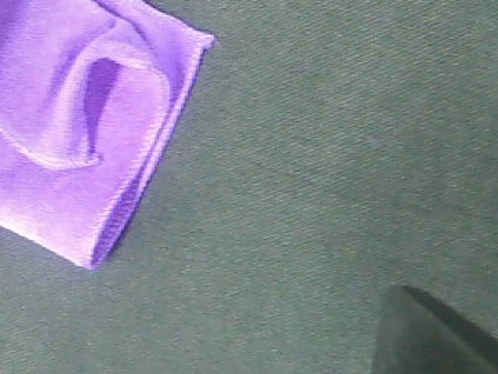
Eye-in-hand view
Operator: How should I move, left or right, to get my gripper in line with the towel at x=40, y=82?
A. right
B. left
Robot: B
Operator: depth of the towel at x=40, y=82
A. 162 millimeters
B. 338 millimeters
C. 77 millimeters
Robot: B
